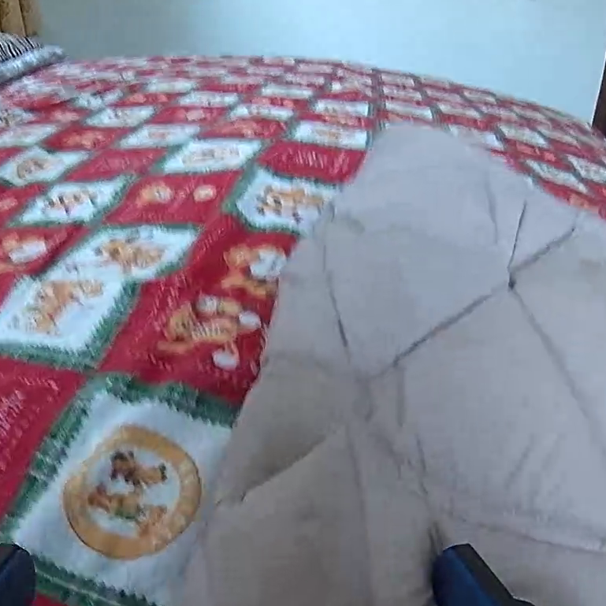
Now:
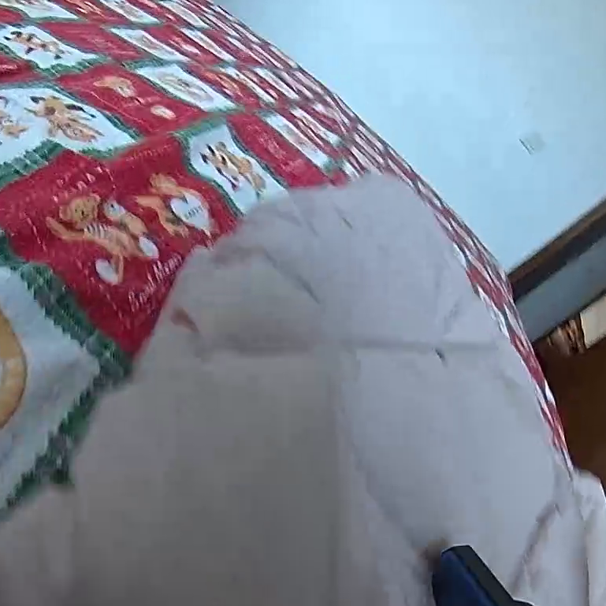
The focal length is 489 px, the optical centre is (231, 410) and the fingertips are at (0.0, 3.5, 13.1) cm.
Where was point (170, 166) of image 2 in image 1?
[235, 237]
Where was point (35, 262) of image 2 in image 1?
[165, 383]
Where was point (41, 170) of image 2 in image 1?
[135, 309]
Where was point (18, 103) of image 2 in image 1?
[86, 263]
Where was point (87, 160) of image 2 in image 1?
[165, 279]
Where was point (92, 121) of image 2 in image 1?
[152, 242]
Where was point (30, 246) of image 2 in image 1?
[156, 373]
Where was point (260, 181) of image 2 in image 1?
[317, 199]
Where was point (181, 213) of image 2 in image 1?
[264, 273]
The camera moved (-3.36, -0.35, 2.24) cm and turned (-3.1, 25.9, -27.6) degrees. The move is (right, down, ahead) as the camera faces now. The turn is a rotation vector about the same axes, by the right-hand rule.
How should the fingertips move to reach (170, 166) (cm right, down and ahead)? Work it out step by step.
Match in image 1: (235, 237)
Lens distortion: too large to triangulate
Estimated depth ≈ 24.8 cm
Right of the camera ≈ -3.4 cm
Down from the camera ≈ -13.7 cm
Offset = (right, down, depth) - fingertips = (-3.4, -13.7, 24.8) - (0.0, 3.5, 13.1) = (-3.4, -17.2, 11.7) cm
Would the fingertips close on that exact spot? no
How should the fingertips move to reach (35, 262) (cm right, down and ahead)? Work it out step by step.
Match in image 1: (165, 383)
Lens distortion: too large to triangulate
Estimated depth ≈ 15.1 cm
Right of the camera ≈ -6.7 cm
Down from the camera ≈ -5.0 cm
Offset = (right, down, depth) - fingertips = (-6.7, -5.0, 15.1) - (0.0, 3.5, 13.1) = (-6.7, -8.5, 2.0) cm
Would the fingertips close on that exact spot? no
